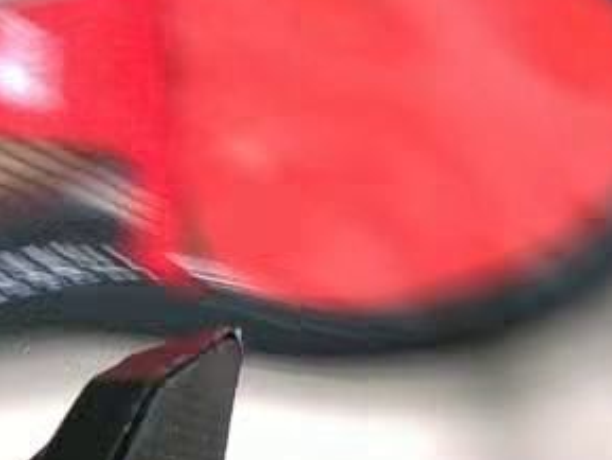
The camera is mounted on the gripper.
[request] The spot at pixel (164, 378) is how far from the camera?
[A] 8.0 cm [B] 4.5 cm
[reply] [A]
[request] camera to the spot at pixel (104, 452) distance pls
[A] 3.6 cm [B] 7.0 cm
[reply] [B]
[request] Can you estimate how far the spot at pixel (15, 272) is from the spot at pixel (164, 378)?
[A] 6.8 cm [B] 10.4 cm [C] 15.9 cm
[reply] [C]
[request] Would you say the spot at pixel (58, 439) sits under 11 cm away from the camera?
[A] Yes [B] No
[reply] [A]
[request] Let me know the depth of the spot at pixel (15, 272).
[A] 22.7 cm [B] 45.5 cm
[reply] [A]
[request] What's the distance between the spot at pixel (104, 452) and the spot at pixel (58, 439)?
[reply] 0.5 cm
